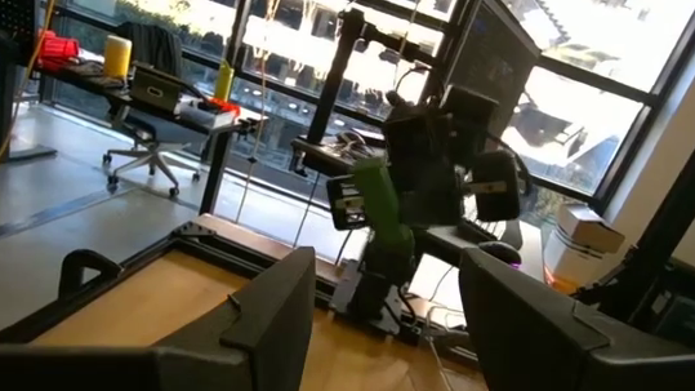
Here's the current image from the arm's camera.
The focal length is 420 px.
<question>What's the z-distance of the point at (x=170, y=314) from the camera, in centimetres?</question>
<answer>Roughly 59.4 centimetres</answer>
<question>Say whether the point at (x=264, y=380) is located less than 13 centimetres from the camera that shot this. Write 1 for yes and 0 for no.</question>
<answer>1</answer>
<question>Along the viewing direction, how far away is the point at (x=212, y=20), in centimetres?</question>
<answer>Roughly 338.8 centimetres</answer>
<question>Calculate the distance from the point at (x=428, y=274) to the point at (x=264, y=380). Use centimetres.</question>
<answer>Roughly 97.8 centimetres</answer>
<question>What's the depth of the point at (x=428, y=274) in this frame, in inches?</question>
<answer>Roughly 39.7 inches</answer>
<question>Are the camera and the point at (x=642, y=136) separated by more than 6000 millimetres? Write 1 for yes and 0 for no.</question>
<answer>0</answer>
